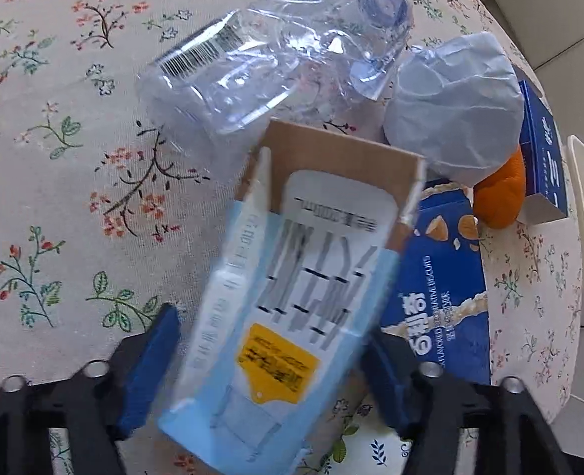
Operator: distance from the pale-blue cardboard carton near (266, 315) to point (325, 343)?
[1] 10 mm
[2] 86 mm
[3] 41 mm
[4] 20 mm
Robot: [4]
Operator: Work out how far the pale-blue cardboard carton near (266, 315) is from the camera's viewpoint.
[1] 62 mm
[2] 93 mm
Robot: [2]
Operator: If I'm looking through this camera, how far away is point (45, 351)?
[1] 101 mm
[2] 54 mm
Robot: [1]
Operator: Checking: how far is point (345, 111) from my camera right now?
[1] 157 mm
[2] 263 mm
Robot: [1]
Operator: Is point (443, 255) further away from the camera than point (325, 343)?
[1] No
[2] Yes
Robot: [2]
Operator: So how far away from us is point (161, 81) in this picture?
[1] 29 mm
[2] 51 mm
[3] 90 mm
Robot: [3]
